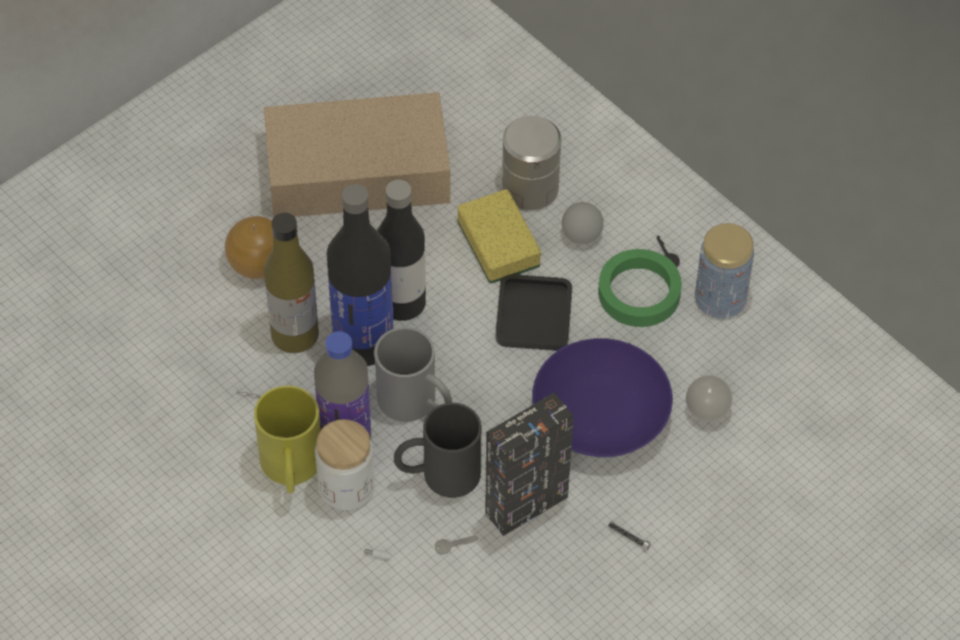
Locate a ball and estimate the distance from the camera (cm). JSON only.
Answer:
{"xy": [709, 398], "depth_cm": 306.9}

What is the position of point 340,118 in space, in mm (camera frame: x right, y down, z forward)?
(-179, -259, 3287)

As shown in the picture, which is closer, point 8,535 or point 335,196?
point 8,535

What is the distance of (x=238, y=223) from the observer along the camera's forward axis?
3.196 metres

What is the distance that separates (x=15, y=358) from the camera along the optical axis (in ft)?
10.362

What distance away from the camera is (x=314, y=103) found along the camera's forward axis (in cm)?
330.0

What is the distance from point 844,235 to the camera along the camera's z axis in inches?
162.22

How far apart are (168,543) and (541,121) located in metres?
0.715

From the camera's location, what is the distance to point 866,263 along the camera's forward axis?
161.00 inches

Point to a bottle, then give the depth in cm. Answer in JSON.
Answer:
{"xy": [290, 289], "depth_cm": 305.1}

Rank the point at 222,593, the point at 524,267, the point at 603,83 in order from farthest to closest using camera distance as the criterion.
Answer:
the point at 603,83 > the point at 524,267 > the point at 222,593

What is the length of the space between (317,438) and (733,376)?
53.6cm

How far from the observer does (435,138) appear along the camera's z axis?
3.269 meters

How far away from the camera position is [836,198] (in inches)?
163.88

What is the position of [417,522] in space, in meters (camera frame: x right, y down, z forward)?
(-0.074, 0.240, 3.030)

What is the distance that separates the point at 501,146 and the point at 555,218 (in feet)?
0.446

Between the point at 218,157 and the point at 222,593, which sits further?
the point at 218,157

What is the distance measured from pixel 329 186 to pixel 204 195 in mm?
177

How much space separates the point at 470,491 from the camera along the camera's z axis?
3052mm
